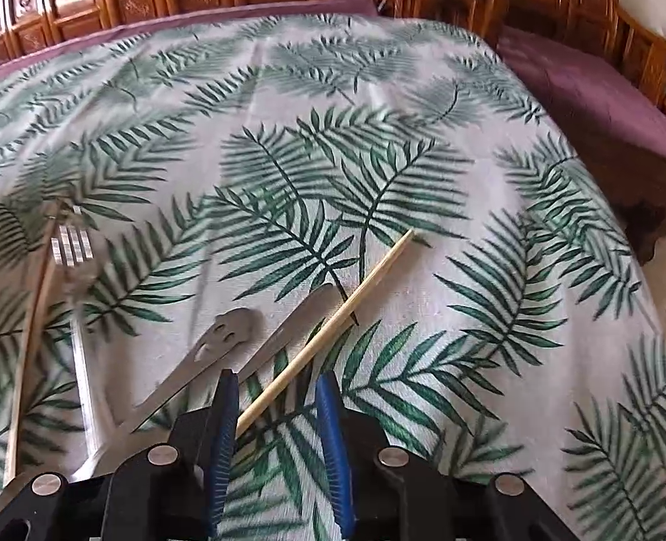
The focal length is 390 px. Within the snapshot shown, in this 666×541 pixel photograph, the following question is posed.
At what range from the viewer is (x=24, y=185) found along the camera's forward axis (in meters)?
0.248

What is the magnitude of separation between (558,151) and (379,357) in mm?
263

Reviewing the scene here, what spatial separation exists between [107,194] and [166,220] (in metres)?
0.062

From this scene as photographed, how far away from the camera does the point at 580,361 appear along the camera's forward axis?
17.2 centimetres

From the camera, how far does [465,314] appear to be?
187mm

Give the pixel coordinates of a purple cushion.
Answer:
(592, 97)

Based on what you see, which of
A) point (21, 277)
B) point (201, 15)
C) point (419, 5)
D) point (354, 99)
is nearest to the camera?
point (21, 277)

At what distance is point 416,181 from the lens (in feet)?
0.812

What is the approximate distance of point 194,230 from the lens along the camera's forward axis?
0.215m

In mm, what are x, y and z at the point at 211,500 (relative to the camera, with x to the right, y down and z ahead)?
(-23, 47, 65)

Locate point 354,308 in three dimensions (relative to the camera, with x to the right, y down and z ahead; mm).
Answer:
(11, 18, 187)

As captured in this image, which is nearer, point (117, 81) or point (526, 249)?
point (526, 249)

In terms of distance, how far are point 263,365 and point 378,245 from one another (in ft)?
0.301

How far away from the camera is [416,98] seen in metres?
0.325

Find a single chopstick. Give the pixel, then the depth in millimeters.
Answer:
(343, 310), 184 millimeters

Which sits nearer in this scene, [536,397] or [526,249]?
[536,397]

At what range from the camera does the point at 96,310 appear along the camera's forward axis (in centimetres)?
17.8

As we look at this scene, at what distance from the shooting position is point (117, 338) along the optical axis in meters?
0.169

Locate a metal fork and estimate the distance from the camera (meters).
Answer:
(74, 267), 0.194 meters

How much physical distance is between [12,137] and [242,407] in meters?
0.411
